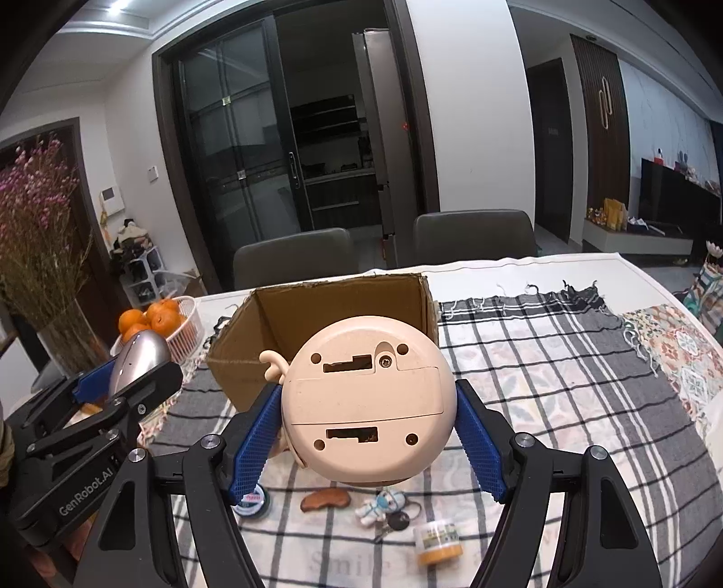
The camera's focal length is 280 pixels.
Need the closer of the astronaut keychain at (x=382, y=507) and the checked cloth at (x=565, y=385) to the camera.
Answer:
The astronaut keychain.
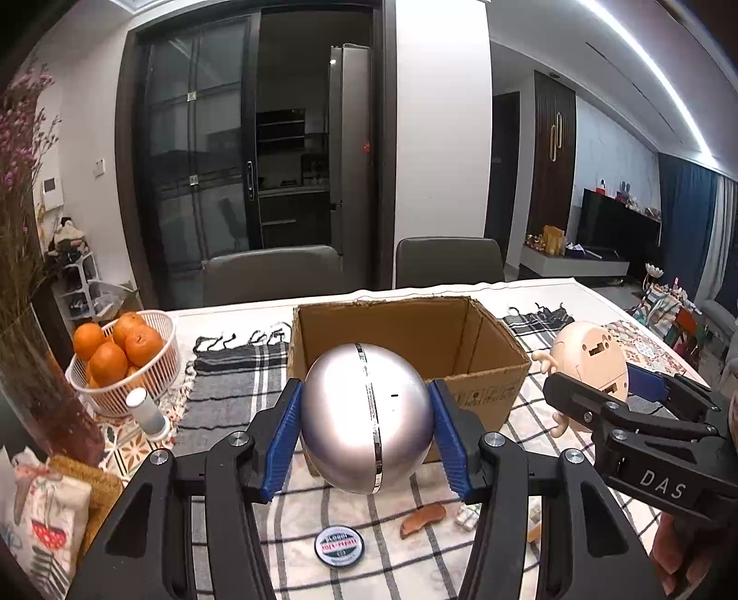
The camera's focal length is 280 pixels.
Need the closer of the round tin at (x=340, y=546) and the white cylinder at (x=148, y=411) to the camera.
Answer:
The round tin.
